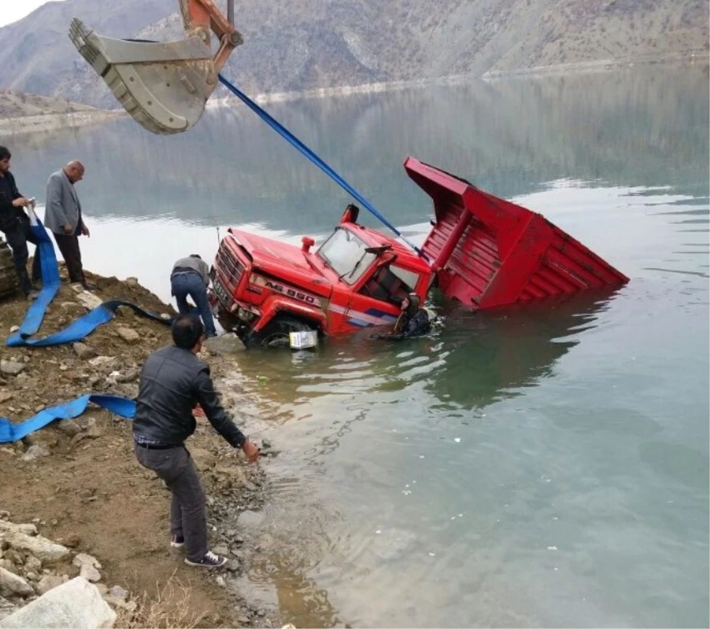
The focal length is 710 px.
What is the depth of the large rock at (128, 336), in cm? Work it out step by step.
Edge pixels: (117, 328), (139, 340)
Real size ≈ 32.3 cm
Size in pixels = sqrt((139 - 117)^2 + (340 - 328)^2) = 25 px
Depth = focal length * real size / size in pixels = 710 * 32.3 / 25 = 917.3 cm
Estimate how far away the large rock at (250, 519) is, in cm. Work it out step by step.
Edge pixels: (237, 519), (264, 519)
Real size ≈ 20.6 cm
Size in pixels = 264 - 237 = 27 px
Depth = focal length * real size / size in pixels = 710 * 20.6 / 27 = 541.7 cm
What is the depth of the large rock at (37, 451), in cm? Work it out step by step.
Edge pixels: (21, 458), (49, 449)
Real size ≈ 23.5 cm
Size in pixels = sqrt((49 - 21)^2 + (458 - 449)^2) = 29 px
Depth = focal length * real size / size in pixels = 710 * 23.5 / 29 = 575.3 cm
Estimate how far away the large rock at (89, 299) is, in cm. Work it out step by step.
Edge pixels: (79, 292), (98, 306)
Real size ≈ 30.6 cm
Size in pixels = sqrt((98 - 79)^2 + (306 - 292)^2) = 24 px
Depth = focal length * real size / size in pixels = 710 * 30.6 / 24 = 905.2 cm
